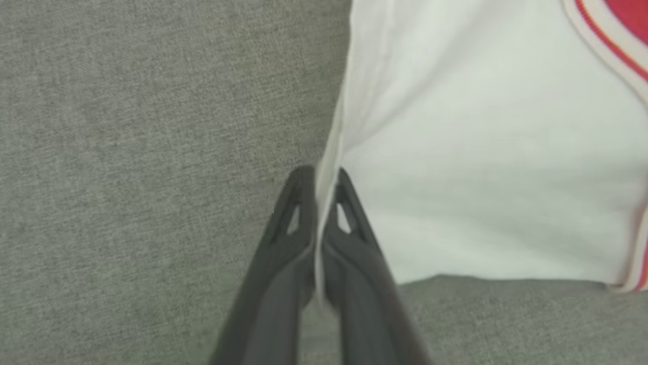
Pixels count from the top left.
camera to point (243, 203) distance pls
The camera is 5.8in from point (243, 203).
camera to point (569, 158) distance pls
The camera is 5.7in from point (569, 158).
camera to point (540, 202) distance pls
The camera is 5.6in from point (540, 202).
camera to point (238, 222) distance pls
The camera is 5.8in from point (238, 222).
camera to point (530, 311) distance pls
The camera is 6.0in from point (530, 311).
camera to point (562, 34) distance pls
The camera is 5.9in from point (562, 34).
